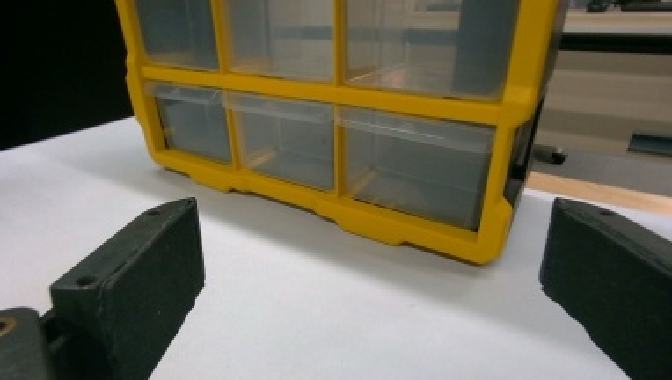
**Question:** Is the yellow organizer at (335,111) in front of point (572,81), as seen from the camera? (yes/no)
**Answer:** Yes.

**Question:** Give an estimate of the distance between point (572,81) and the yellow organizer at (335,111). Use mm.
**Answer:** Close to 1240 mm.

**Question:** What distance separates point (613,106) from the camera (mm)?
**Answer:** 1187 mm.

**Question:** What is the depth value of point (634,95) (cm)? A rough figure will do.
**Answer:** It's roughly 115 cm from the lens.

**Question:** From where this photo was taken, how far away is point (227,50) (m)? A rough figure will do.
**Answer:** I'd say 0.33 m.

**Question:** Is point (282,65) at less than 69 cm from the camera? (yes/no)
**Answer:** Yes.

